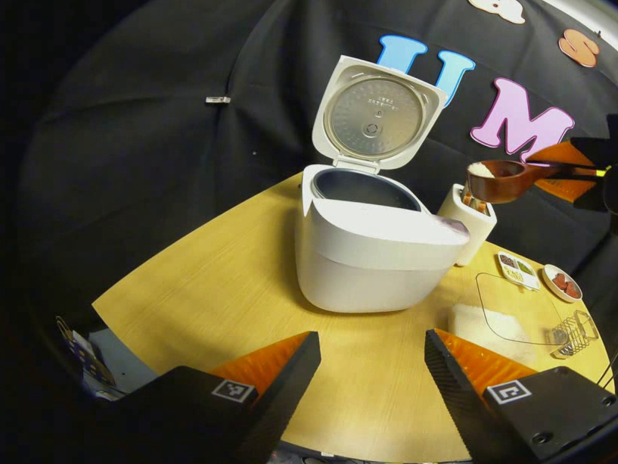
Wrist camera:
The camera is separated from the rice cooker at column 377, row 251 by 0.258 meters.
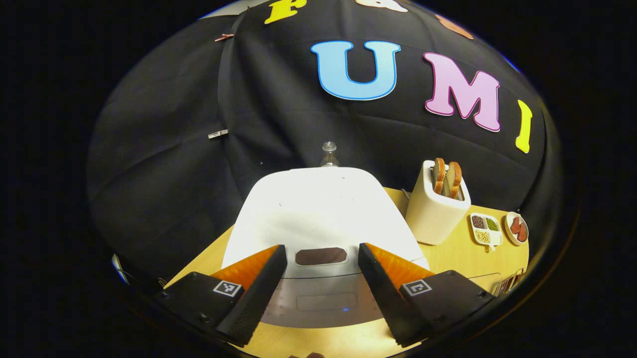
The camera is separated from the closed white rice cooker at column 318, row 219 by 0.199 meters.
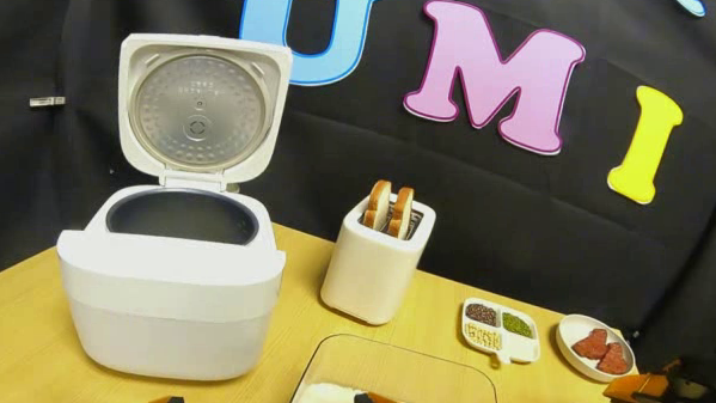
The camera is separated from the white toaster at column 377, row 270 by 0.538 meters.
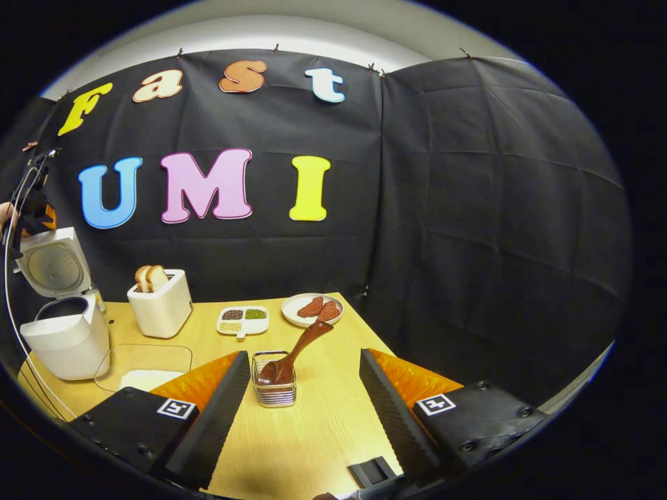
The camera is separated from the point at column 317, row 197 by 0.939 meters.
